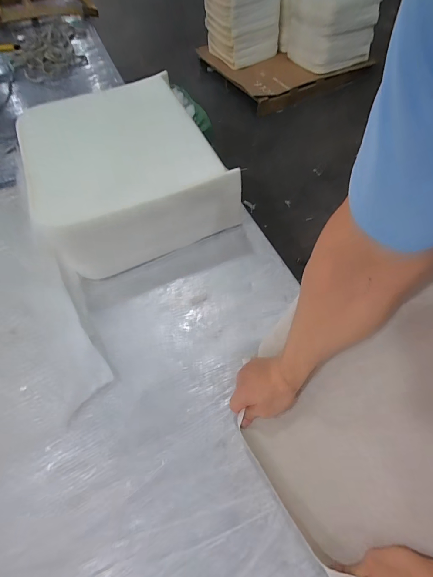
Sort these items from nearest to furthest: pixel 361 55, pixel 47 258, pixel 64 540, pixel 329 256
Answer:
pixel 329 256
pixel 64 540
pixel 47 258
pixel 361 55

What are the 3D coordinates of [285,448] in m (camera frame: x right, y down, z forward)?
(0.108, 0.250, 0.461)

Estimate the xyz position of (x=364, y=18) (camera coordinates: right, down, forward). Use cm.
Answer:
(94.8, -173.3, 189.5)

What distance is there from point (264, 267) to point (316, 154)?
1.395m

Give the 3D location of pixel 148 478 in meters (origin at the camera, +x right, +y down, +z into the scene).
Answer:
(-0.112, 0.312, 0.487)

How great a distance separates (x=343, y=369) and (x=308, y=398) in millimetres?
93

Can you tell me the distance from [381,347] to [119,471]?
45.0 cm

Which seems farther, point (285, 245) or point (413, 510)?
point (285, 245)

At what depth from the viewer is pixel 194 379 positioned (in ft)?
1.834

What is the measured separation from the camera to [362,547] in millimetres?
389

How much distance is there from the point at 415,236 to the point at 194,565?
0.518 m

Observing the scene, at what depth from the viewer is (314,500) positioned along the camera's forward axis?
0.425 meters

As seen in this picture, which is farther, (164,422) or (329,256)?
(164,422)

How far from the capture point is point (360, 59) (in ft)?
6.833

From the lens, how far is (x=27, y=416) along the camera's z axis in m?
0.541

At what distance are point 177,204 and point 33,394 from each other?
0.463 metres

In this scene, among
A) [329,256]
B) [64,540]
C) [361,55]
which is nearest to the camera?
[329,256]

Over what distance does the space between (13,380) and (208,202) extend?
539 millimetres

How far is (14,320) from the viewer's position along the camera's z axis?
0.644 meters

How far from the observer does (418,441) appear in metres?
0.340

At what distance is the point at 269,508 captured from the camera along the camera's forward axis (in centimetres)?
45.5

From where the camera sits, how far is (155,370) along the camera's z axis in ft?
1.861

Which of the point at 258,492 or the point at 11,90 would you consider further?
the point at 11,90
